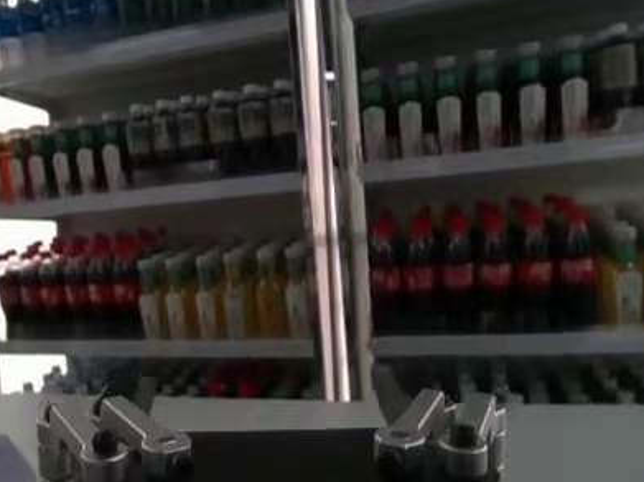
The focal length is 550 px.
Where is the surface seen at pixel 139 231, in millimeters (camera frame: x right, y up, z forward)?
(-521, 28, 1506)

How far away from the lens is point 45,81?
136.7 centimetres

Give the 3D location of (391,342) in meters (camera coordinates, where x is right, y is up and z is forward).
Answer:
(0.136, -0.208, 1.125)

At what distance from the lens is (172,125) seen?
124.2 centimetres

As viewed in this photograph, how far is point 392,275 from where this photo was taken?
1.14 meters

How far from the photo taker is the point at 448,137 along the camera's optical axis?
44.63 inches

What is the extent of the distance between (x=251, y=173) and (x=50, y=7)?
0.69 metres

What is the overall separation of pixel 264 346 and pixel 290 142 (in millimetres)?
448

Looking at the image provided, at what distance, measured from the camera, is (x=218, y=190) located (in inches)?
45.94

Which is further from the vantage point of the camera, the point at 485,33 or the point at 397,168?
the point at 485,33

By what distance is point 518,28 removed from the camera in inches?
53.17

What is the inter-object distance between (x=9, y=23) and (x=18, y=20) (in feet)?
0.10

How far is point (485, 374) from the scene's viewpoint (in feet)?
4.11

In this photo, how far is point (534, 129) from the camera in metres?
1.10

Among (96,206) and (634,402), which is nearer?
(634,402)

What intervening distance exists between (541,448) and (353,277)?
0.66 metres

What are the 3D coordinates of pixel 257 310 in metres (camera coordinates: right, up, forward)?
(-0.147, -0.156, 1.215)

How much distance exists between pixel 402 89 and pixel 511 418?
74.9cm

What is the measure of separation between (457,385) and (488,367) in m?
0.11

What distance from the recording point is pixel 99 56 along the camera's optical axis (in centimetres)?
125.2

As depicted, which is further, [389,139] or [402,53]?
[402,53]
